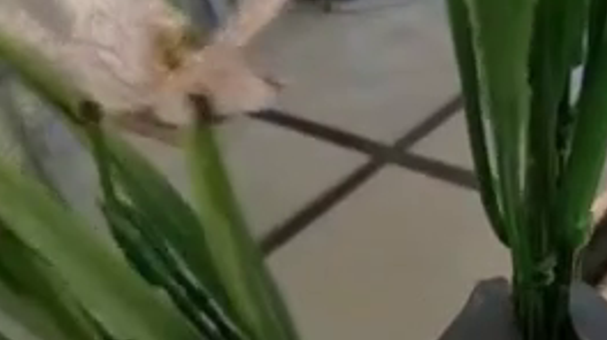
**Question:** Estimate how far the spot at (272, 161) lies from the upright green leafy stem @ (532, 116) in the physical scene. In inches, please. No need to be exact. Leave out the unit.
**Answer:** 90

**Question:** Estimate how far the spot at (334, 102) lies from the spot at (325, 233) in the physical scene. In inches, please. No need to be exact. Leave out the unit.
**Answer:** 30

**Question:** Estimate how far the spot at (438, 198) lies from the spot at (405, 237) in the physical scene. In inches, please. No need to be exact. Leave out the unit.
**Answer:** 7

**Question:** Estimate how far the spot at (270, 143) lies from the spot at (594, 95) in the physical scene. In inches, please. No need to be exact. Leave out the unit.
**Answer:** 95

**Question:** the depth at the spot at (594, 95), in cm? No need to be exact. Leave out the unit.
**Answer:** 8

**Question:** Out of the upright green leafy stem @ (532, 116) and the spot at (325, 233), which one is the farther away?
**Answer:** spot at (325, 233)

